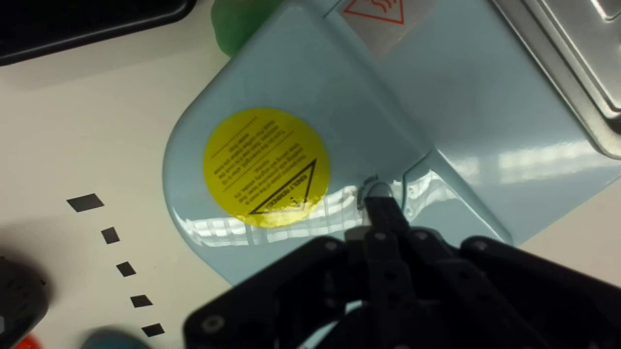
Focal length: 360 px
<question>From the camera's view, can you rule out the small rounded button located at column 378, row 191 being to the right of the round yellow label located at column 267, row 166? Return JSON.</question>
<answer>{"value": "no"}</answer>
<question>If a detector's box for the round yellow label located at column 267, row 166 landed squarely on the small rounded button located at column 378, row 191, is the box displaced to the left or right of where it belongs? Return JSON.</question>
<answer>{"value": "right"}</answer>
